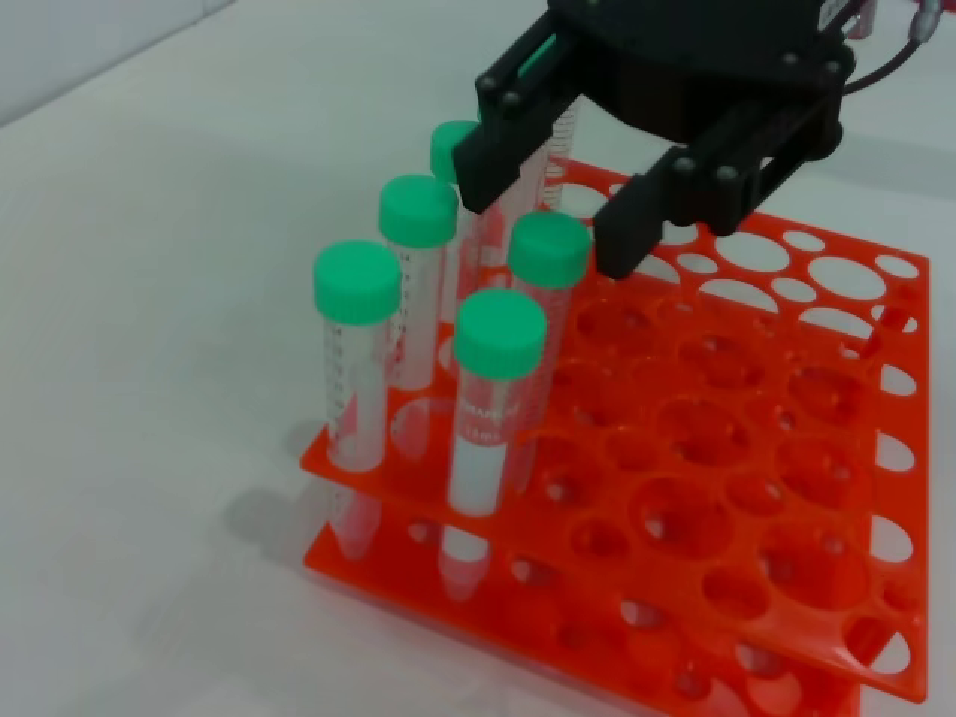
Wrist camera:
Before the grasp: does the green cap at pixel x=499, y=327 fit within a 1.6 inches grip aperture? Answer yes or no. yes
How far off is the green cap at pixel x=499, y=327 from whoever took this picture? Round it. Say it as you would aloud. eight inches
